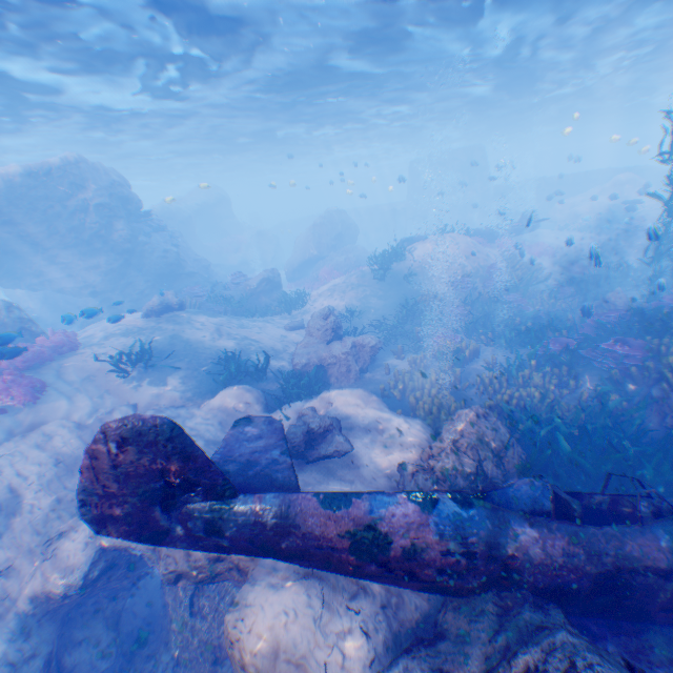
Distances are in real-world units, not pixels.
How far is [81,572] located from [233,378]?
6.02 m

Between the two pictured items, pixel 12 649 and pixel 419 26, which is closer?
pixel 12 649

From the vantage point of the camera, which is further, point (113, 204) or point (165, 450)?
point (113, 204)

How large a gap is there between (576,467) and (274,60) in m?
19.9

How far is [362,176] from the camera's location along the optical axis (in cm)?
7919

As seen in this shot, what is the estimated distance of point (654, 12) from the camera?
52.0 ft

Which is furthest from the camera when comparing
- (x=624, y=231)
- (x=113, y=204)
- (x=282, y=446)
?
(x=624, y=231)

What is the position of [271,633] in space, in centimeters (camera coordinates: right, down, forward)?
(-81, 374, 424)

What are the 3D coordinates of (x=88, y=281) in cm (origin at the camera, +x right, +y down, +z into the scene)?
(-1391, -310, 1891)

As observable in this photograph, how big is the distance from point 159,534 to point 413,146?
52.0 metres

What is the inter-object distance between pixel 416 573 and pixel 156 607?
885 centimetres

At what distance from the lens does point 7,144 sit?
23734mm

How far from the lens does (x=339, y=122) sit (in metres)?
28.7

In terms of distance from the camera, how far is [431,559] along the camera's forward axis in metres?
4.26

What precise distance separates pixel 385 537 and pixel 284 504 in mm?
1364

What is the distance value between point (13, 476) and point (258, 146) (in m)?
34.5

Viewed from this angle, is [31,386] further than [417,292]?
No

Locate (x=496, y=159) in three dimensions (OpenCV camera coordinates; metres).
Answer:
(37.35, -41.27, 78.38)

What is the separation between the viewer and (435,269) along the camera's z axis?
18.4 metres

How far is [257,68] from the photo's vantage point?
16.7 meters

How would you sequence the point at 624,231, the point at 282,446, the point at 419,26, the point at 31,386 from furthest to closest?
the point at 624,231
the point at 419,26
the point at 31,386
the point at 282,446

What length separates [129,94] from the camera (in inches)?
701

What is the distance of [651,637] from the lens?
410 centimetres
